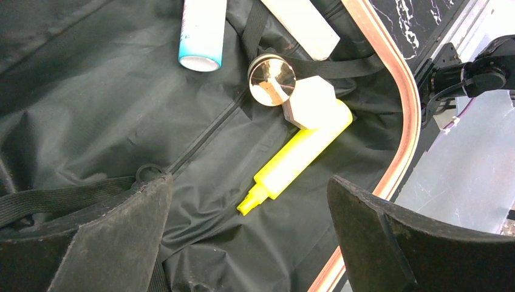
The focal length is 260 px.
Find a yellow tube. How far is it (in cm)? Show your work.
Location: (310, 141)
Endpoints: (240, 211), (345, 106)
Apparent span = √((345 - 240)² + (211 - 106)²) = 148 px
Physical span ≈ 20.7 cm
Distance = focal length · physical span / apparent span = 260 · 20.7 / 148 = 36.4 cm
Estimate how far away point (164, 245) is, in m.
0.280
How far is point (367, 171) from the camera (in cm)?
34.6
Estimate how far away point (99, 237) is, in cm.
7.9
